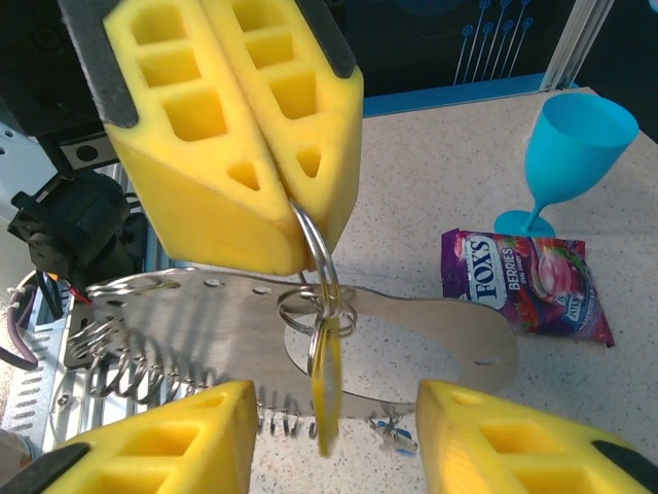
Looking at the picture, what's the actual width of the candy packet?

15.7 centimetres.

